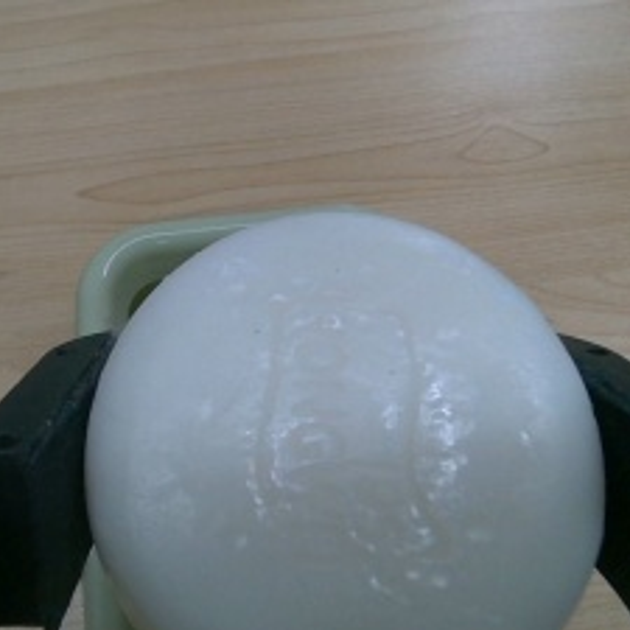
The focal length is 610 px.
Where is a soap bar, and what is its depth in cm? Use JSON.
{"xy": [345, 463], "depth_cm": 6.5}
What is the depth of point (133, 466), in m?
0.069
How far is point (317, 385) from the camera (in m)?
0.069
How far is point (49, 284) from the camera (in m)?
0.182
